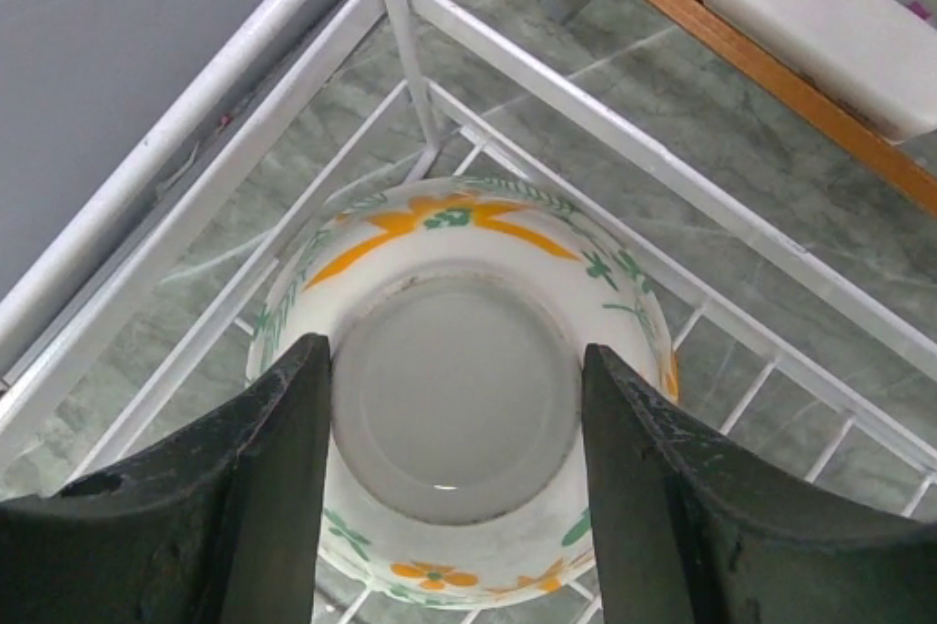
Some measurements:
**Question:** How far into the scene is the flowered bowl @ x=460, y=296, counting from the camera? Use inches.
**Answer:** about 5.6 inches

